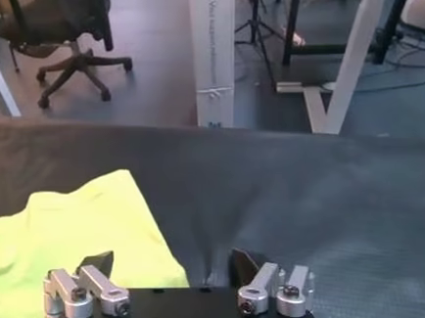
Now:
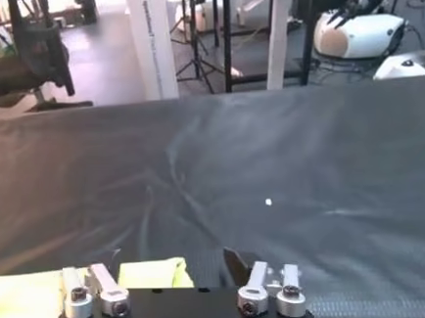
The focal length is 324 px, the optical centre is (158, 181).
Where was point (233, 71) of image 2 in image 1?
[295, 38]
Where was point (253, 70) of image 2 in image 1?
[318, 40]
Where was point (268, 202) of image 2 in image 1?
out of view
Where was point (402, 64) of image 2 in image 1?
out of view
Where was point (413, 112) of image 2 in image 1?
out of view
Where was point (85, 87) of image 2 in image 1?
[126, 41]
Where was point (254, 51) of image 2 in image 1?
[322, 12]
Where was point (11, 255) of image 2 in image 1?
out of view
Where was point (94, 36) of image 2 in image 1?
out of view
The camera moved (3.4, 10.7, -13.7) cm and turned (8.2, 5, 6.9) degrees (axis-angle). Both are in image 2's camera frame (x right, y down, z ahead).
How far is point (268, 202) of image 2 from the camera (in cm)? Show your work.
Match in image 1: out of view, so can't triangulate
Depth ~ 28.5 cm
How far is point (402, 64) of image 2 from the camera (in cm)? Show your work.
Match in image 1: out of view, so can't triangulate
Depth ~ 153.5 cm
